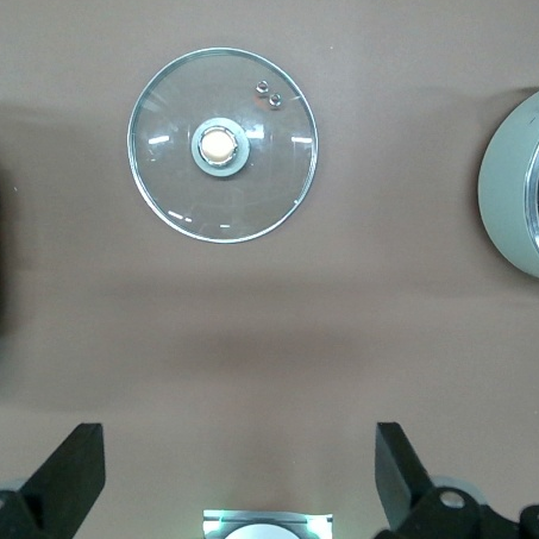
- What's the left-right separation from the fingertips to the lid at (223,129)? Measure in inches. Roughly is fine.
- Approximately 2in to the left.
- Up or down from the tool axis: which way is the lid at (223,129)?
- Go up.
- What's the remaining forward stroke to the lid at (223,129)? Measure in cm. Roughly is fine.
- About 39cm along the axis.
